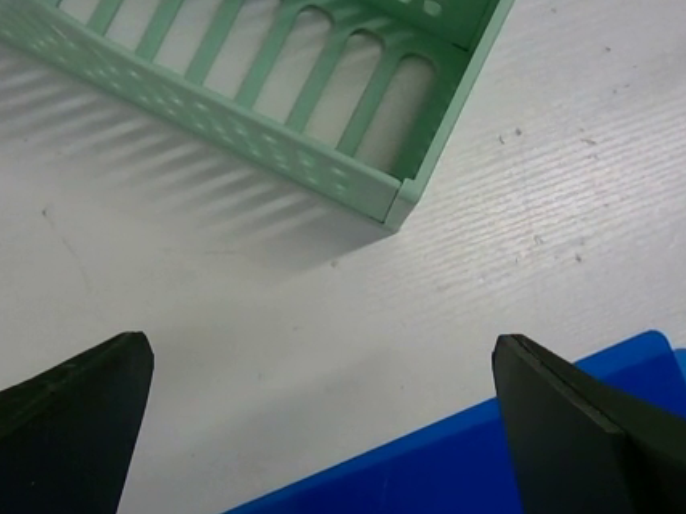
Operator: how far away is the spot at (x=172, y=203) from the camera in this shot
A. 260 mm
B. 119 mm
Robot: A.
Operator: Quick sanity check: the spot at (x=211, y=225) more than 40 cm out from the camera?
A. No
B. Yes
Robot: A.
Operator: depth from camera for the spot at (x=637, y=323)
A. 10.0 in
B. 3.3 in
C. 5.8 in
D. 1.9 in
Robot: A.
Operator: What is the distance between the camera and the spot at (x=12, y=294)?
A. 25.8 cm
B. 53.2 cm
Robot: A.
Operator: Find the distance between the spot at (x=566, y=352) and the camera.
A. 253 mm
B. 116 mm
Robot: A.
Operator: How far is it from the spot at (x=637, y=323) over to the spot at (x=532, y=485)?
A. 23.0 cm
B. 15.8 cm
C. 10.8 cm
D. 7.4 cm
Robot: B.
